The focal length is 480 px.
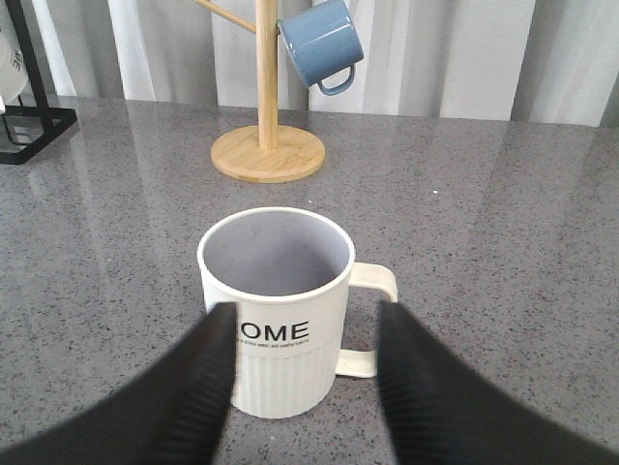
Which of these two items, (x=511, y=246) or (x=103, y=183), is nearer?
(x=511, y=246)

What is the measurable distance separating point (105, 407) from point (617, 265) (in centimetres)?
44.4

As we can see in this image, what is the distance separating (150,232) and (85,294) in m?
0.084

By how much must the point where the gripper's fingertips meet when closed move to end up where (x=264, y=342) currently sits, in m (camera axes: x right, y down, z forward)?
(-0.024, 0.028, 0.121)

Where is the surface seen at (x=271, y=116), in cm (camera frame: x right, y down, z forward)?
(-3.8, -11.4, 52.3)

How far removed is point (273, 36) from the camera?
47.7cm

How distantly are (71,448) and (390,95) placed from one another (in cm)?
64.6

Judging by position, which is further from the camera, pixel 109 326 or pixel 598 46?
pixel 598 46

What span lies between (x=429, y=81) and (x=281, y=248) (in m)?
0.453

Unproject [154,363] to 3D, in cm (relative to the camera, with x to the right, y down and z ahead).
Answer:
(-2.8, 2.6, 8.7)

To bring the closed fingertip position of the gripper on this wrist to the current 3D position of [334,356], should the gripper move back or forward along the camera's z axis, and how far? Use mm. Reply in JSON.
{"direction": "forward", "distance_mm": 158}

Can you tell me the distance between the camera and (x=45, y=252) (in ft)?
1.304

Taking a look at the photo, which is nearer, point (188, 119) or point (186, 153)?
point (186, 153)

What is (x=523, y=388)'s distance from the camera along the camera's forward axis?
0.234 ft

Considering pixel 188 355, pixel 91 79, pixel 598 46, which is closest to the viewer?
pixel 188 355

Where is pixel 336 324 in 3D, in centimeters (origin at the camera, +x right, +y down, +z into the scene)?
(1.6, 5.5, 25.5)

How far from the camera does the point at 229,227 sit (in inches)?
10.89

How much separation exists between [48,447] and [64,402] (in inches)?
10.07

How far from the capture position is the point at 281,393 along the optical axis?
26.3 cm

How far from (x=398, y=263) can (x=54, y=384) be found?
0.263 meters

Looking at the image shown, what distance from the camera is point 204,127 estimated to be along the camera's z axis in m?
0.614

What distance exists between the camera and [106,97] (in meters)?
0.709

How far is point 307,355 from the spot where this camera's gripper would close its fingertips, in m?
0.137

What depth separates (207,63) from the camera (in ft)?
2.219

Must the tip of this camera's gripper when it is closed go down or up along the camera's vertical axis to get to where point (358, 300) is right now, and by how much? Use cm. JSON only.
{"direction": "down", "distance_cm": 2.9}

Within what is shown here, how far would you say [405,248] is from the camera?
41.9cm

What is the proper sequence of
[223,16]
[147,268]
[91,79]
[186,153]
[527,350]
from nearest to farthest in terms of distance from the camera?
[527,350] < [147,268] < [223,16] < [186,153] < [91,79]
